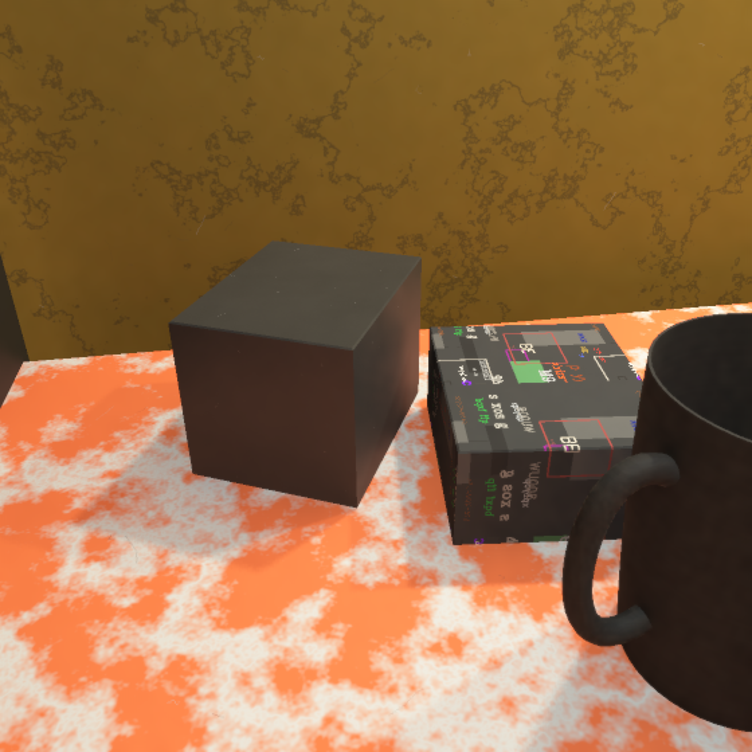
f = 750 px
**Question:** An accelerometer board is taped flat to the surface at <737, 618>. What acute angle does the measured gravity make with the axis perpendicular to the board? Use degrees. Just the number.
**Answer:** 86

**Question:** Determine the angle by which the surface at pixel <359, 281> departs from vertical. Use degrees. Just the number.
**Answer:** 90

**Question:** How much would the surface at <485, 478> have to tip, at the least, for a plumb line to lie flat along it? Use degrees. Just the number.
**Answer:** 0

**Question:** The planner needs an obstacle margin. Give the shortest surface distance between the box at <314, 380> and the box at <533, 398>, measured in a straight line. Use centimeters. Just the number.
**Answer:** 1

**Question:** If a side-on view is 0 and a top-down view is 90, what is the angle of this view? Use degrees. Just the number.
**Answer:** 30

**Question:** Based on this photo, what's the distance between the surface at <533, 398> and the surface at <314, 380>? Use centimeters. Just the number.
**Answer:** 10

